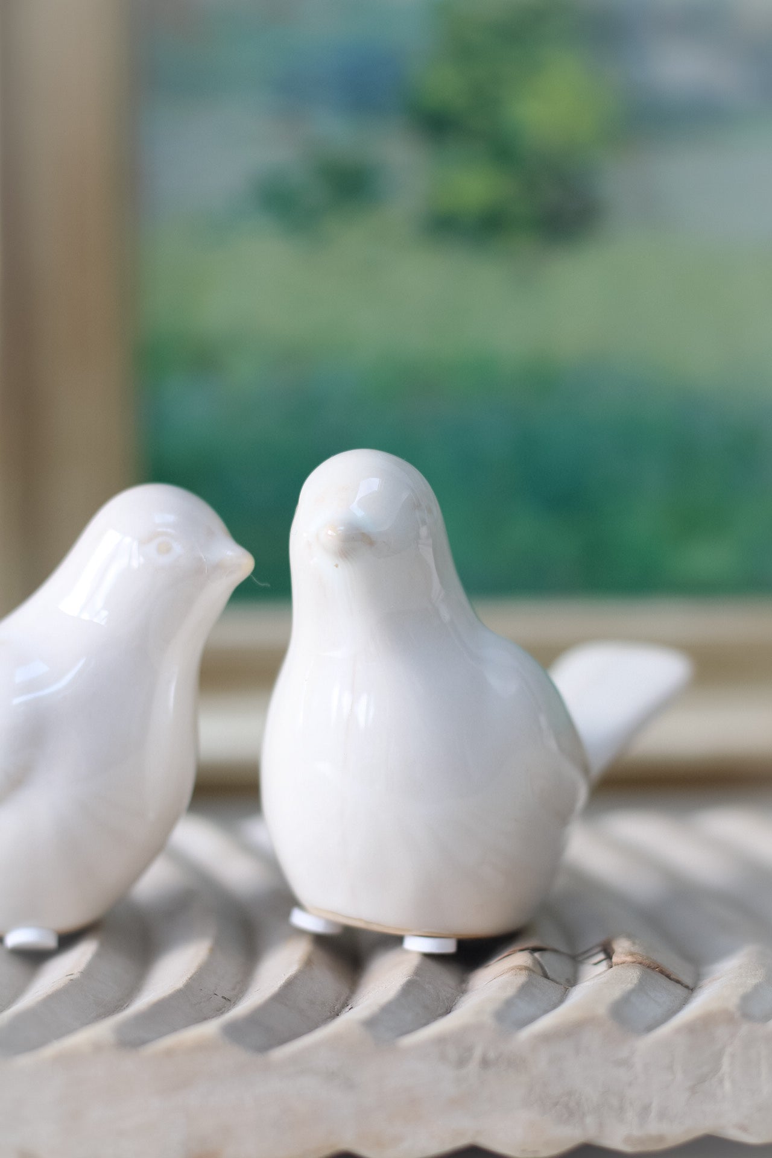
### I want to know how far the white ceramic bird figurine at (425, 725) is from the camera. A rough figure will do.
About 315 mm.

